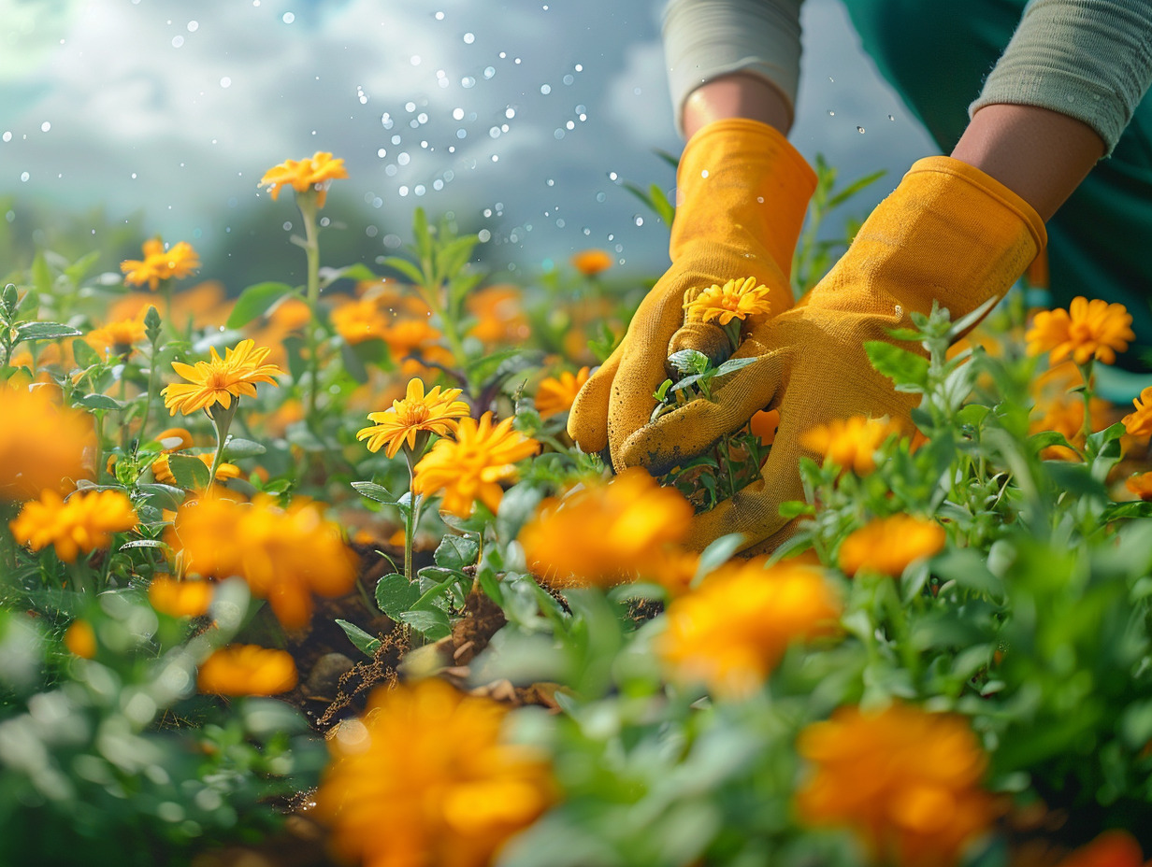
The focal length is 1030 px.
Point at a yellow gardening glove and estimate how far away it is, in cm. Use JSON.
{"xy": [832, 333], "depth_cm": 49.1}
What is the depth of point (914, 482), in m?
0.31
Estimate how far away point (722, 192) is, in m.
0.63
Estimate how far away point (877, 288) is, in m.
0.52
